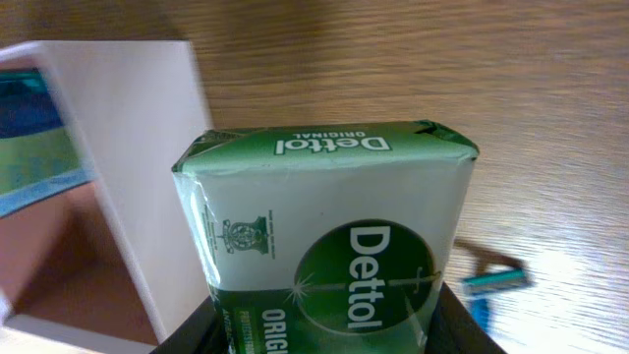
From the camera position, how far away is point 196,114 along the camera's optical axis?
0.207 m

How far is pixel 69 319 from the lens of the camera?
0.838 ft

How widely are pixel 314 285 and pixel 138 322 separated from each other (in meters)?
0.246

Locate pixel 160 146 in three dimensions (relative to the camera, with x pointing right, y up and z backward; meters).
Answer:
(-0.085, 0.017, -0.178)

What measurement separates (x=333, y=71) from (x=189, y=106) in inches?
3.67

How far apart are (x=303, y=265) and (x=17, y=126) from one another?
21.9cm

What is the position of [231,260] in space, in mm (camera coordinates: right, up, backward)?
(-15, -16, -60)

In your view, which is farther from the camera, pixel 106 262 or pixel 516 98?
pixel 106 262

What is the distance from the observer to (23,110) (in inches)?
7.48

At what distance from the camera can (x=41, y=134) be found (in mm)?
199

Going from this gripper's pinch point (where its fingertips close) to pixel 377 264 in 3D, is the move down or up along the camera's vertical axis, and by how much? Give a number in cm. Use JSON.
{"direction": "up", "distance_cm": 1.8}

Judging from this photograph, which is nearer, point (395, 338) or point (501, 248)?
point (395, 338)

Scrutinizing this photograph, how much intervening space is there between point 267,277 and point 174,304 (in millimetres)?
157

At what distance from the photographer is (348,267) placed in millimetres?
62

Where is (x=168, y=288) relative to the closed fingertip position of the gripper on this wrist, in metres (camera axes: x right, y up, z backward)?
(-0.083, -0.031, -0.090)

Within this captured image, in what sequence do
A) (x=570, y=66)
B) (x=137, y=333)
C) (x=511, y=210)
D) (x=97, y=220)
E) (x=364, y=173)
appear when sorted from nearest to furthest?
(x=364, y=173) < (x=570, y=66) < (x=511, y=210) < (x=137, y=333) < (x=97, y=220)

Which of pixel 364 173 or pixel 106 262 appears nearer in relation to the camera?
pixel 364 173

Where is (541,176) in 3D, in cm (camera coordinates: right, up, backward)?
(12.6, 0.0, -17.4)

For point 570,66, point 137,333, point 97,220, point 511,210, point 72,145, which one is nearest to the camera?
point 570,66

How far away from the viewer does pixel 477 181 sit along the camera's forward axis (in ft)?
0.611

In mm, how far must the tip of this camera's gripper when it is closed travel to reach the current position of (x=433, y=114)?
132

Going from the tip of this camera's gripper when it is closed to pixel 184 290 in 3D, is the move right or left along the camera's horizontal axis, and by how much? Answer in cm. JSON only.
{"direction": "left", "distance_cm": 7.8}

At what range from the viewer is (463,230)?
0.200 meters

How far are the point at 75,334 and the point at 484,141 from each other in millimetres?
318

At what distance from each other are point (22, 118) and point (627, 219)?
1.135ft

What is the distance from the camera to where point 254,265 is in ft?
0.199

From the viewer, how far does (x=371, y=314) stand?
0.066m
